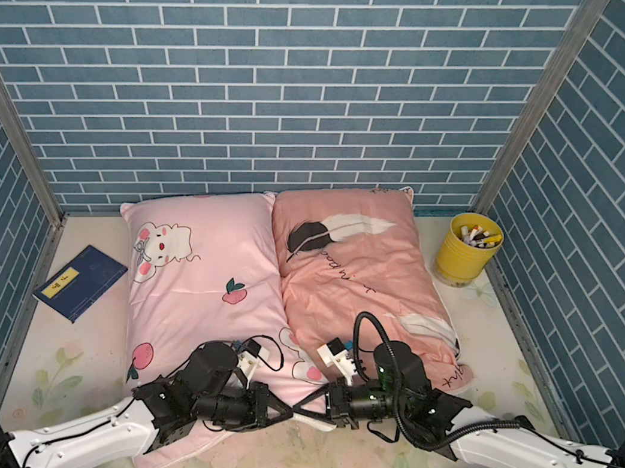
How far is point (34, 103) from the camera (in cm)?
100.4
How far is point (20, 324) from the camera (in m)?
1.066
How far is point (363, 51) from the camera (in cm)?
91.7
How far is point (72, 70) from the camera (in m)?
0.947
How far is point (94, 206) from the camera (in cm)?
125.8
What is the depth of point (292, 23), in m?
0.872
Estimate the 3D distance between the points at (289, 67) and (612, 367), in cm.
84.9
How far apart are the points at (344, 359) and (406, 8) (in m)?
0.677
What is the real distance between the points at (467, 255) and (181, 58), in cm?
75.6
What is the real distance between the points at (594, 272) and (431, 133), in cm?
45.4
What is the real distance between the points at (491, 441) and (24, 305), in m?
1.024
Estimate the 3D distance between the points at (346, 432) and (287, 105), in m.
0.714
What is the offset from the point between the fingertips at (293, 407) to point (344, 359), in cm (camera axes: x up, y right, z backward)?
8.1, 9.2, -1.1
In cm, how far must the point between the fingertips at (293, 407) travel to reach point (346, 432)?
17.1
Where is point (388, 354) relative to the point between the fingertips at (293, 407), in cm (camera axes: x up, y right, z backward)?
12.3, 12.2, 13.5
